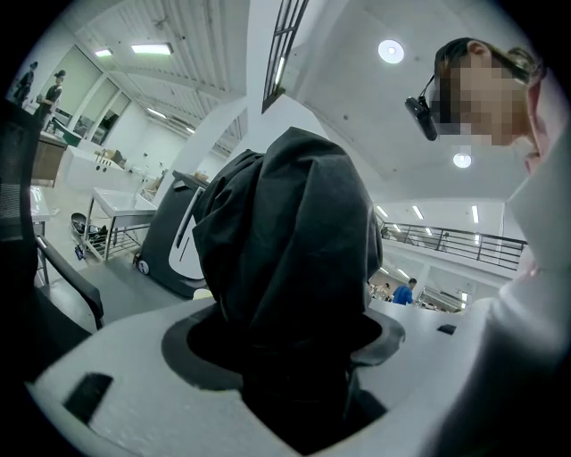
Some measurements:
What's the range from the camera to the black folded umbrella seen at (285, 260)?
Looks like 7 centimeters.
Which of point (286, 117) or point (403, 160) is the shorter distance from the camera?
Closer: point (286, 117)
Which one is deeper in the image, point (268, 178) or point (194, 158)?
It would be point (194, 158).
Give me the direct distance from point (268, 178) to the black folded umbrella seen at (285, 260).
Looks like 5 centimeters.
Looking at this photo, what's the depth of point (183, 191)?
Depth: 97 centimeters.
